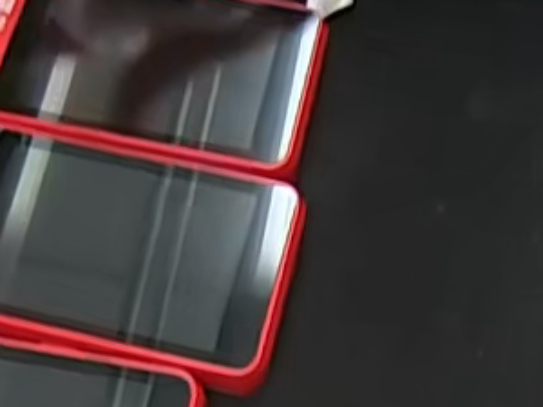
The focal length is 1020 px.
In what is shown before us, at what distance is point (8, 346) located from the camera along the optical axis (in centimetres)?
27.0

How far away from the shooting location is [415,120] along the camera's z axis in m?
0.318

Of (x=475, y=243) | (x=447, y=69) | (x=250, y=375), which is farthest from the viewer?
(x=447, y=69)

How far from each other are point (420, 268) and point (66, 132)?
0.111 metres

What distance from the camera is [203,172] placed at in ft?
0.968

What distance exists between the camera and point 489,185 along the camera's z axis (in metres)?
0.306

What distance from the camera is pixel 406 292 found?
29.1cm

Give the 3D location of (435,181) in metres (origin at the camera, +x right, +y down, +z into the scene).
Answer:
(0.049, -0.006, 0.306)

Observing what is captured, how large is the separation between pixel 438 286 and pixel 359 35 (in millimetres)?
90

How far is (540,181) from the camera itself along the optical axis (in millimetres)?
306

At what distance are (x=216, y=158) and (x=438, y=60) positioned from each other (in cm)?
8.4

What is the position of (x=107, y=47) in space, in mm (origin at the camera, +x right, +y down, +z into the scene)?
(-59, -56, 368)

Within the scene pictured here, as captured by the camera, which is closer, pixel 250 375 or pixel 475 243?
pixel 250 375

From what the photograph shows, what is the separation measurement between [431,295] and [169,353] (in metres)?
0.078

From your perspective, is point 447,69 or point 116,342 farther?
point 447,69

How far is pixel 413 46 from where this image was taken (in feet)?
1.085

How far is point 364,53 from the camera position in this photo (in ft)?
1.074

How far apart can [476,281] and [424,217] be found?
0.024m

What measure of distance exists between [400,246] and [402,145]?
0.114 ft

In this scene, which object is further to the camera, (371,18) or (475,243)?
(371,18)

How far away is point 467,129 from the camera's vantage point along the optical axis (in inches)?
12.50

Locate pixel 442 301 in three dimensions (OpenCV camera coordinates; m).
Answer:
(0.049, 0.028, 0.290)

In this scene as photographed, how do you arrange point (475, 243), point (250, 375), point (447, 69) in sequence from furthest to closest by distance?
1. point (447, 69)
2. point (475, 243)
3. point (250, 375)
